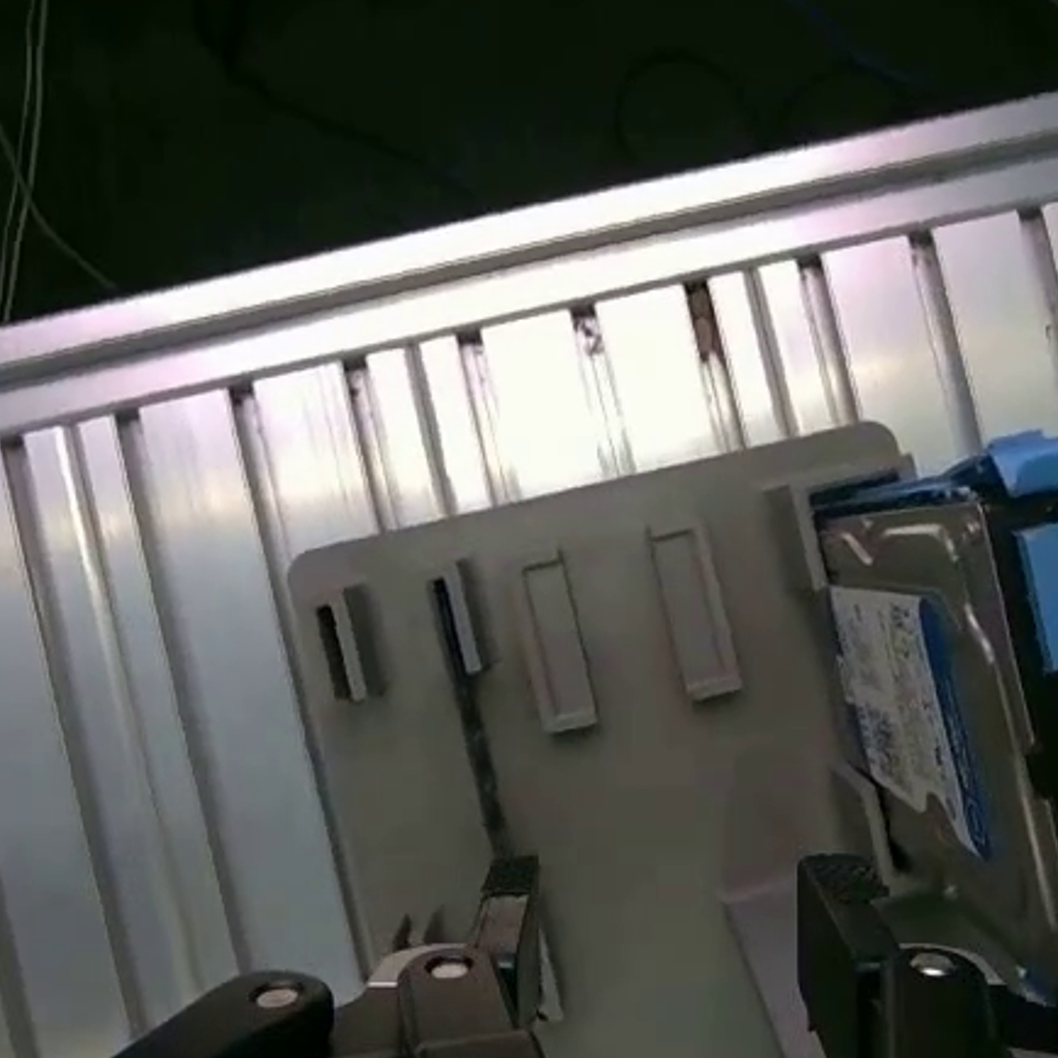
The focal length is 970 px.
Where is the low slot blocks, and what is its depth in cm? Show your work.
Location: (691, 615)
Endpoints: (677, 530), (716, 699)
Apparent span = sqrt((716 - 677)**2 + (699 - 530)**2) = 173 px
True span ~ 5.5 cm
Depth = focal length * true span / apparent span = 970 * 5.5 / 173 = 30.8 cm
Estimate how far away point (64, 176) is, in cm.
115.9
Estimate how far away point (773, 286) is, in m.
0.332
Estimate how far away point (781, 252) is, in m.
0.332
